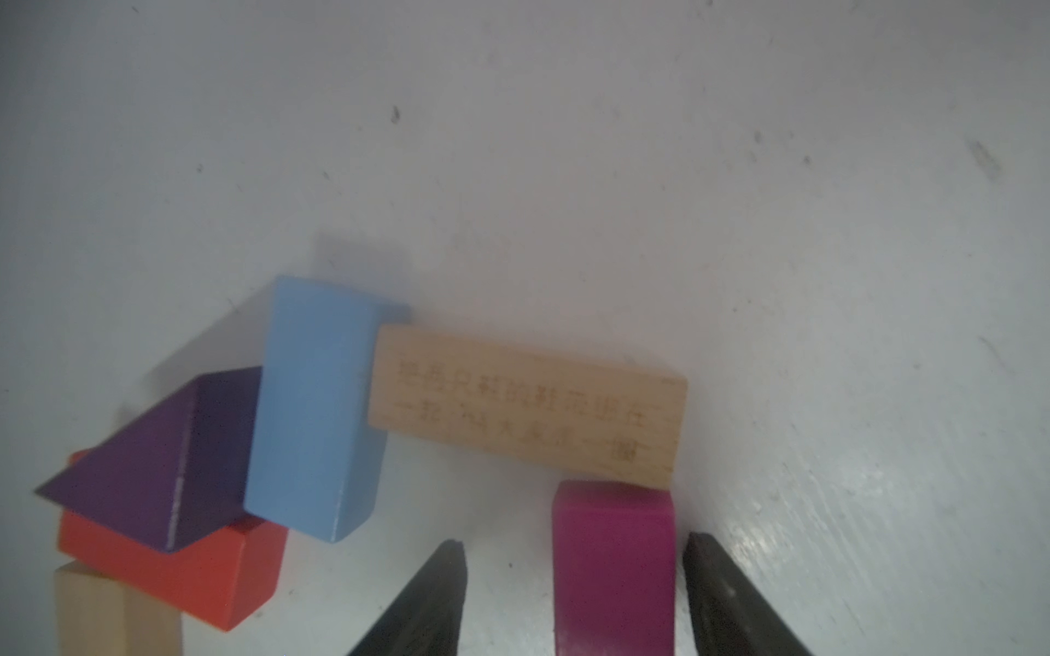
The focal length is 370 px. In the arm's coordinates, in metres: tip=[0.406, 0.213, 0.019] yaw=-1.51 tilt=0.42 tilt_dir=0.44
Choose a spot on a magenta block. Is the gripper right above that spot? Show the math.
Magenta block: at (613, 562)
Where the gripper would land: (549, 546)
Offset right in the picture ≈ 0.015 m
Offset up in the picture ≈ 0.007 m (measured in the arm's xy plane; from this camera angle, the point appears below the landing spot)
Picture right, in the arm's axes = (cos(yaw), sin(yaw)) = (cos(-1.51), sin(-1.51)) = (0.061, -0.998)
Picture up, in the arm's axes = (-sin(yaw), cos(yaw)) = (0.998, 0.061)
Move = offset right × picture right + offset up × picture up = 0.015 × (0.061, -0.998) + 0.007 × (0.998, 0.061) = (0.008, -0.015) m
New position = tip + move = (0.406, 0.213) + (0.008, -0.015) = (0.414, 0.198) m
Length of the move = √(0.008² + (-0.015)²) = 0.017 m
Lined up (within 0.02 m)? 0.017 < 0.02, so yes
